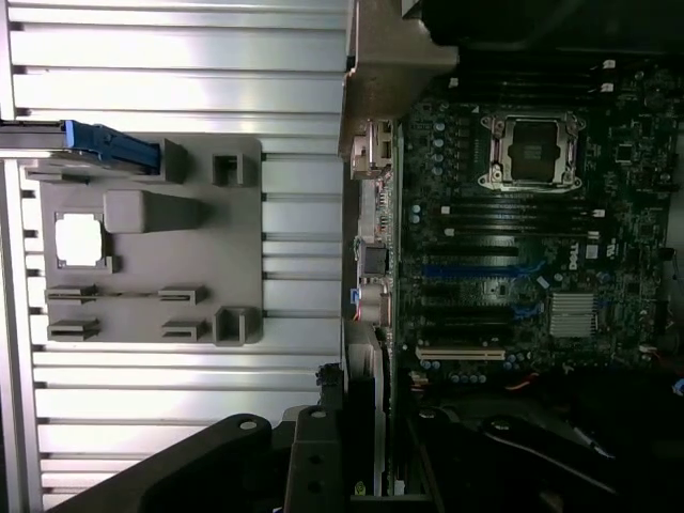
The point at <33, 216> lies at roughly 422 millimetres from the camera.
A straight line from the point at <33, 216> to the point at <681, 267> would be 668 millimetres long.
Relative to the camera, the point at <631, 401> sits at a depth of 350 millimetres.
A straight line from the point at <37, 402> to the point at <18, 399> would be 19 millimetres long.
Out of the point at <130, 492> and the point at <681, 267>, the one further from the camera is the point at <681, 267>.
